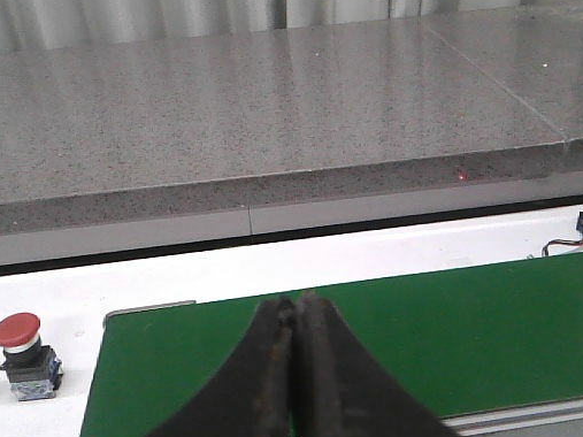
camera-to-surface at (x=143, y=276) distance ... 25 in.
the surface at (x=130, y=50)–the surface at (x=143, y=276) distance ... 25 in.
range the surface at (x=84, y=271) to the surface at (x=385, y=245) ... 14 in.
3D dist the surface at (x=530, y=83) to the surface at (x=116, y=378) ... 27 in.
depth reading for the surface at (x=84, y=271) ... 26 in.
